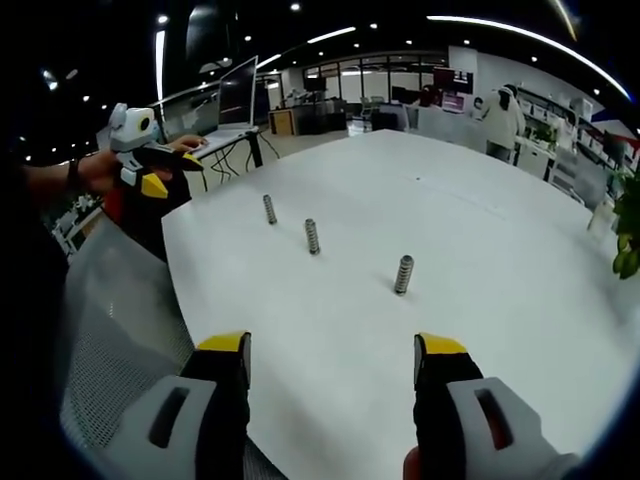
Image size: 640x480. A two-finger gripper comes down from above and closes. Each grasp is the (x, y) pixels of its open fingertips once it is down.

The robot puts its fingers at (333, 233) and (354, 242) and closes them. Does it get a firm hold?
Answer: No

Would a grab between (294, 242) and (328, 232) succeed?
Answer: Yes

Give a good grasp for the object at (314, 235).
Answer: [[299, 239], [326, 237]]

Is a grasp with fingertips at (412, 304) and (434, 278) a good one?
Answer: No

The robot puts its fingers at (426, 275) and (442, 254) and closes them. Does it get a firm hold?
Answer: No

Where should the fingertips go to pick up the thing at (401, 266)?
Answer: [[380, 275], [425, 278]]

